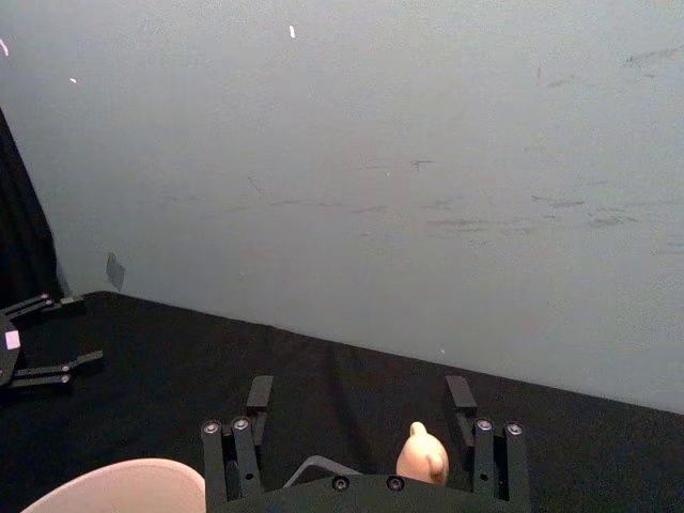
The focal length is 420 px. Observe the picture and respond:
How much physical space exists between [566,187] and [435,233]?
12.5 cm

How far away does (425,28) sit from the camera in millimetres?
365

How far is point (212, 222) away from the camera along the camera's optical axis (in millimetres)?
593

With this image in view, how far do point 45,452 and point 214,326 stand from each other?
0.250 metres

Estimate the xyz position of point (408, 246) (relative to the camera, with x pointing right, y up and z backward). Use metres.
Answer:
(0.073, 0.011, -0.447)

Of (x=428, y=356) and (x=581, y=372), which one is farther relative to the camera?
(x=428, y=356)

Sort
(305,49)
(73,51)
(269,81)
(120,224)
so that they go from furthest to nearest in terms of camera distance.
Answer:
(120,224) → (73,51) → (269,81) → (305,49)

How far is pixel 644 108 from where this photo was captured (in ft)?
1.004

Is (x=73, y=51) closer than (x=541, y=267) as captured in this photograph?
No

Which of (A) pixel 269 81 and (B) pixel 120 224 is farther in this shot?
(B) pixel 120 224

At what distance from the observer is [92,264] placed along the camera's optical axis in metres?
0.816

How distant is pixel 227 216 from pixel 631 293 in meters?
0.465

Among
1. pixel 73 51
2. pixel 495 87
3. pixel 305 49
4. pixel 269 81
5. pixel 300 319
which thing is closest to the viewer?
pixel 495 87

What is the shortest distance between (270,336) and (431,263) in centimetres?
24.4

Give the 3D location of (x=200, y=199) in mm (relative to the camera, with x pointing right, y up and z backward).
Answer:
(-195, 81, -590)

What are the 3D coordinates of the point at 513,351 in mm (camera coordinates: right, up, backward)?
(176, -96, -425)

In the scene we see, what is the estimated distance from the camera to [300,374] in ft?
1.555

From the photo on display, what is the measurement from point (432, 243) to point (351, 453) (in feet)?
0.702

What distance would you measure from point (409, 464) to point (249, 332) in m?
0.463

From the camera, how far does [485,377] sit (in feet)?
1.410

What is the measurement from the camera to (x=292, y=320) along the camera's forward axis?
576 mm

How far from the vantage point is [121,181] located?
0.673 m

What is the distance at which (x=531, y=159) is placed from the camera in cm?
35.7
